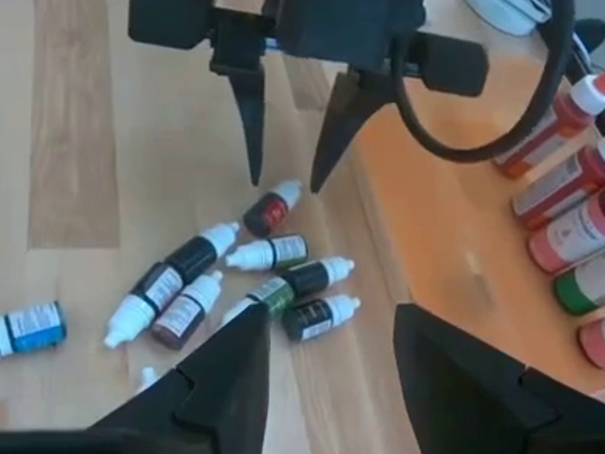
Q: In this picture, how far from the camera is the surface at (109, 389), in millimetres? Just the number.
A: 234
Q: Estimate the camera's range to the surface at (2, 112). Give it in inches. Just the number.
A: 11.1
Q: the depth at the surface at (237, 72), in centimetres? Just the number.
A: 26.4
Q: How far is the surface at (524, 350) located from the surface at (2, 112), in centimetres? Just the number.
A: 36.4
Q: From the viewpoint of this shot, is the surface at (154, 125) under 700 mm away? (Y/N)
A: Y
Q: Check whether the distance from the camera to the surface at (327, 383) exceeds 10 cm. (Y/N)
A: Y
